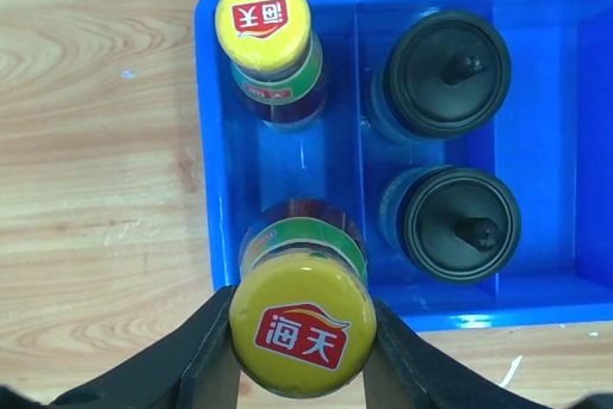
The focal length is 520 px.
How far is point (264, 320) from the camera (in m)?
0.111
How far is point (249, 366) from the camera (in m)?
0.113
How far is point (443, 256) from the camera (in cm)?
26.7
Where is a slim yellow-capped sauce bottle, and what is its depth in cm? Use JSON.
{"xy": [303, 309], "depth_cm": 11.1}
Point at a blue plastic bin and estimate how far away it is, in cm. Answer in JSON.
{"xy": [590, 124], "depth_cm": 35.2}
